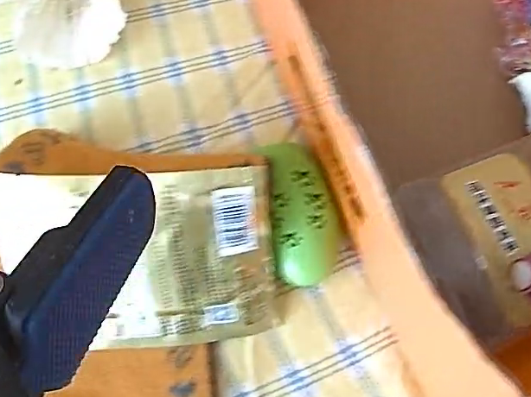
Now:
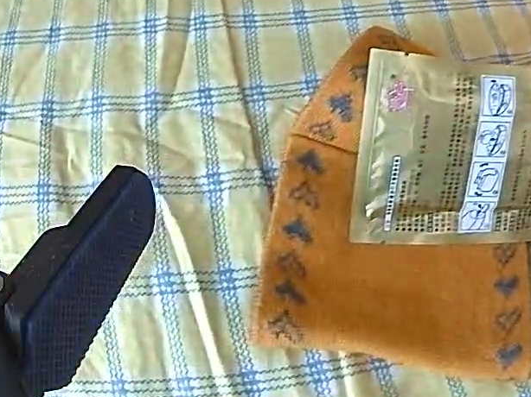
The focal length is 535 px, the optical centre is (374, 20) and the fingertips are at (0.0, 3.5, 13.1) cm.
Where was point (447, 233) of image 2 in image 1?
[114, 339]
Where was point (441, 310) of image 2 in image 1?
out of view
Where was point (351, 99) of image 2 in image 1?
out of view
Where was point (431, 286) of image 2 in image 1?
[103, 390]
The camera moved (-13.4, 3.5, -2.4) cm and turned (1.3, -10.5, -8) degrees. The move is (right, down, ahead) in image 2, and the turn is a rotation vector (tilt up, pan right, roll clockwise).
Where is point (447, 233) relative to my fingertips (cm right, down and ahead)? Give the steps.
Match in image 1: (114, 339)
Lens distortion: too large to triangulate
Depth by eye ≈ 23.0 cm
Right of the camera ≈ 3.3 cm
Down from the camera ≈ 9.8 cm
Offset = (right, down, depth) − fingertips = (3.3, 9.8, 23.0) − (0.0, 3.5, 13.1) = (3.3, 6.3, 9.9) cm
Between the fingers? no
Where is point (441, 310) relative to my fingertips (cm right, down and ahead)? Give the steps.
Match in image 1: out of view, so can't triangulate
Depth by eye ≈ 20.5 cm
Right of the camera ≈ 2.9 cm
Down from the camera ≈ 12.5 cm
Offset = (right, down, depth) − fingertips = (2.9, 12.5, 20.5) − (0.0, 3.5, 13.1) = (2.9, 9.0, 7.4) cm
Between the fingers? no
